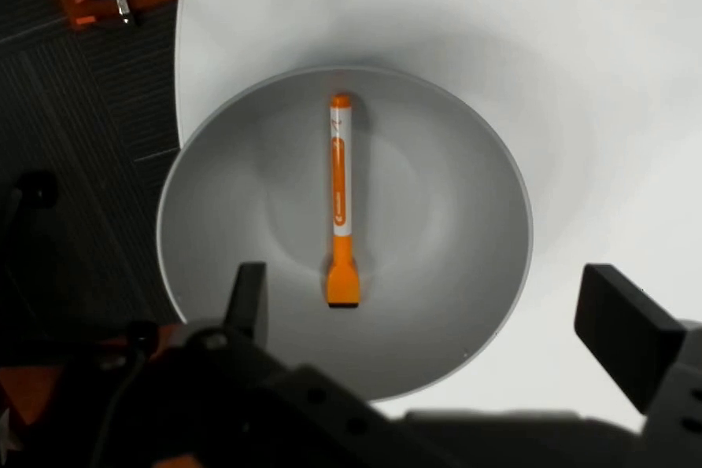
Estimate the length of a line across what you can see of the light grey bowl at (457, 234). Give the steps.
True size: about 16.7 cm
Edges: (183, 148), (520, 293)
Size in the image = sqrt((520 - 183)^2 + (293 - 148)^2) = 367 px
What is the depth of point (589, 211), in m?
0.321
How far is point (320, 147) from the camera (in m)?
0.311
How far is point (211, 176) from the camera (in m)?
0.275
